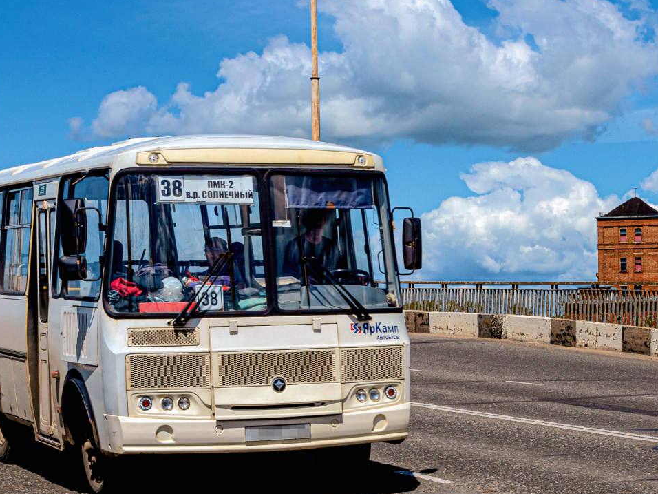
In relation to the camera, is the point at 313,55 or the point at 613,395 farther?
the point at 313,55

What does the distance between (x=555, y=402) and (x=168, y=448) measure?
25.0ft

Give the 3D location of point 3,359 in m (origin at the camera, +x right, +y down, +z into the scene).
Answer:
(-2.69, 0.93, 8.80)

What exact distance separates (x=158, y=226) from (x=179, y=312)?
0.63m

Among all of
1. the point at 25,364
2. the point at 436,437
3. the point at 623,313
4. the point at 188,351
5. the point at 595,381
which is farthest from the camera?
the point at 623,313

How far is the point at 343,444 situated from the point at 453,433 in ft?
11.6

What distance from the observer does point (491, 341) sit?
80.0 feet

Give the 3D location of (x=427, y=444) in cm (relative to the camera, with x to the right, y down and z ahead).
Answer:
(87, 176, 984)

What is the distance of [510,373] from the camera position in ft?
56.9

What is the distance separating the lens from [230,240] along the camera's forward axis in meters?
7.25

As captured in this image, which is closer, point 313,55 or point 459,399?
point 459,399

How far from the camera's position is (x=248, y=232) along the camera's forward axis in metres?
7.25

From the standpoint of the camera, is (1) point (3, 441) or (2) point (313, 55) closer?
(1) point (3, 441)

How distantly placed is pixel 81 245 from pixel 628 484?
4.24 metres

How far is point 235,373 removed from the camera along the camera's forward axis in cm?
693

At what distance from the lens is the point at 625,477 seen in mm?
8361

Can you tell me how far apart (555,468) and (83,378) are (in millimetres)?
3770

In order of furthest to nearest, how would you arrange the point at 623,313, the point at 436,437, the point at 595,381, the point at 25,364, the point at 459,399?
1. the point at 623,313
2. the point at 595,381
3. the point at 459,399
4. the point at 436,437
5. the point at 25,364

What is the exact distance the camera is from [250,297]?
711 cm

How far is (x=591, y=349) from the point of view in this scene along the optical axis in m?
22.6

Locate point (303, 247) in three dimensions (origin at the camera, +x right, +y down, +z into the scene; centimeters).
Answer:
(-18, 0, 738)

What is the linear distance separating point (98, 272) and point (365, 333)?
1.84 meters

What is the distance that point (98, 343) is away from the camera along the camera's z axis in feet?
22.7
